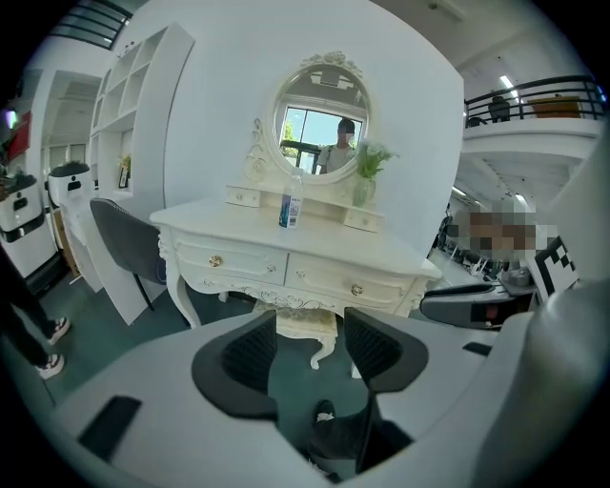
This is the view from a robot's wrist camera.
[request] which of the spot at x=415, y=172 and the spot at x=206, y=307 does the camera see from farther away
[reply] Farther: the spot at x=206, y=307
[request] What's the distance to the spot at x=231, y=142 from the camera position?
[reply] The depth is 59.6 cm.
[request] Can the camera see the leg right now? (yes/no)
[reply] Yes.
